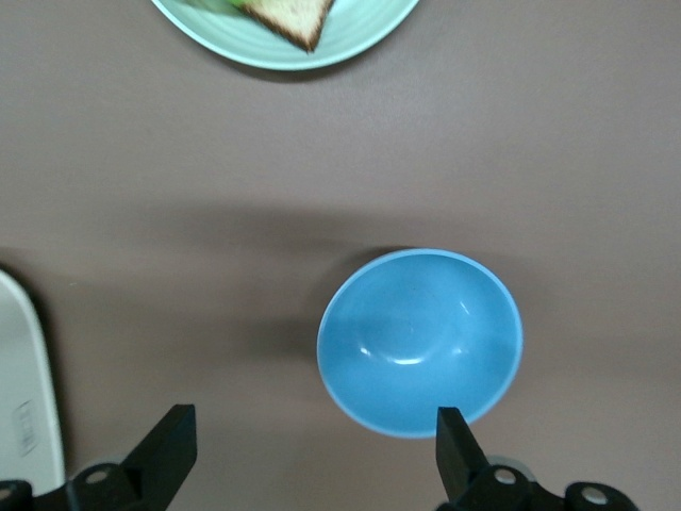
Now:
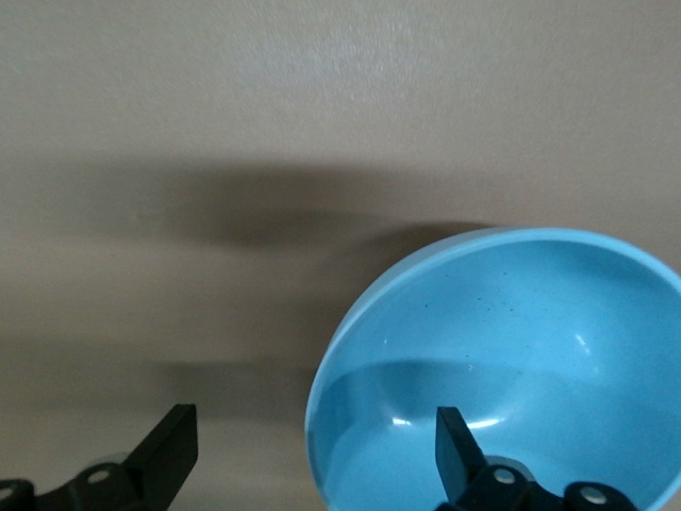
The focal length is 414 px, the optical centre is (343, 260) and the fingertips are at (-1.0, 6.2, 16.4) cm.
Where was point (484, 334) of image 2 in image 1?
[417, 304]
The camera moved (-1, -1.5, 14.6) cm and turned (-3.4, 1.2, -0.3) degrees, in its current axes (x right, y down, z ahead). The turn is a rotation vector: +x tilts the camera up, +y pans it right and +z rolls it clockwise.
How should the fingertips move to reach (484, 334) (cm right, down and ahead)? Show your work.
Match in image 1: (417, 304)
Lens distortion: small
With the camera's turn undone = (417, 304) rotated by (3.4, -1.2, 0.3) degrees = (408, 280)
Parallax in x = 408 - 484 = -76 px
Pixels from centre = 408 - 343 = 65 px
Depth = (focal length * move right - pixels from centre * move ahead) / parallax = (414 * (-1) - 65 * 14.6) / (-76) = (-414 - 949) / (-76) = -1363 / (-76) = 17.9 cm
Right of the camera = (x - centre x) * depth / focal length = (484 - 343) * 17.9 / 414 = 6.1 cm
Down from the camera = (y - centre y) * depth / focal length = (334 - 260) * 17.9 / 414 = 3.2 cm
Offset = (right, down, depth) - fingertips = (6.1, 3.2, 17.9) - (-1.0, 6.2, 16.4) = (7.1, -3.0, 1.5) cm
Between the fingers? no
